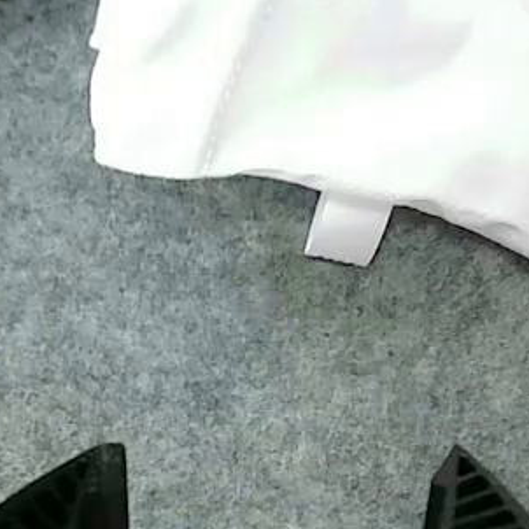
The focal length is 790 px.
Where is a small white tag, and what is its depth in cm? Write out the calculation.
Pixel: (347, 230)
Edge pixels: (312, 221), (380, 236)
Apparent size = √((380 − 312)² + (236 − 221)²) = 70 px
Actual size ≈ 1.5 cm
Distance from the camera = focal length × actual size ÷ apparent size = 790 × 1.5 ÷ 70 = 16.9 cm
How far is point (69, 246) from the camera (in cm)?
17.3
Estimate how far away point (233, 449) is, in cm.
18.5
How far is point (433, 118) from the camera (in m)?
0.16
